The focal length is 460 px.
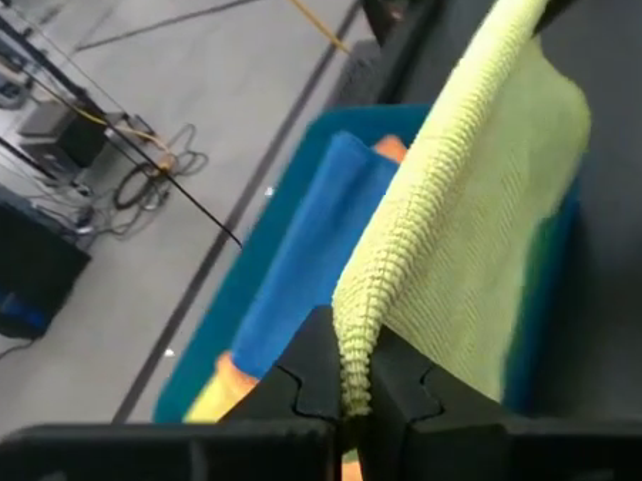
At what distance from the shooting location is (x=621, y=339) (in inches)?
9.55

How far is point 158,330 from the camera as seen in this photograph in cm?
176.0

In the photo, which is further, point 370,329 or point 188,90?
point 188,90

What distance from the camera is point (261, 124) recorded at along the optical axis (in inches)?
87.45

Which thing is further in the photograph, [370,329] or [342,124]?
[342,124]

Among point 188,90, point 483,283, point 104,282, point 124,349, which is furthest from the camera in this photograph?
point 188,90

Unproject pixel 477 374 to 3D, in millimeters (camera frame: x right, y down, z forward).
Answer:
(49, 42, 145)

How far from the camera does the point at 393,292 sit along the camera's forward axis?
0.315ft

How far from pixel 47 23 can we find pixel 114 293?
10.520 ft

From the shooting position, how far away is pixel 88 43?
4125 millimetres

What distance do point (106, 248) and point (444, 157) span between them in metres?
2.444

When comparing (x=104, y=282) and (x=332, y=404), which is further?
(x=104, y=282)

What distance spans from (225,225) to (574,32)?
1667 millimetres

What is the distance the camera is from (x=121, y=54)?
372.8cm

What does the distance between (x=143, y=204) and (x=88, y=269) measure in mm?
426

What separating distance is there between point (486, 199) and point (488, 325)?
0.133 ft

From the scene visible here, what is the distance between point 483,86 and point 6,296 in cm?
238.4

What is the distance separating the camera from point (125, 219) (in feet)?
7.656

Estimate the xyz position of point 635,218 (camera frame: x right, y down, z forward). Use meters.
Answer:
(0.181, -0.013, 0.273)

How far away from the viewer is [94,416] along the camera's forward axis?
5.469ft

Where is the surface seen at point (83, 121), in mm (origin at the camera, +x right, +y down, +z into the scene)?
(-1339, -669, 2525)

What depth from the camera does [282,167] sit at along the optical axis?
6.426ft

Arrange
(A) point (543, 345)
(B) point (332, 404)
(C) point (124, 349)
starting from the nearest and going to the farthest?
(B) point (332, 404), (A) point (543, 345), (C) point (124, 349)
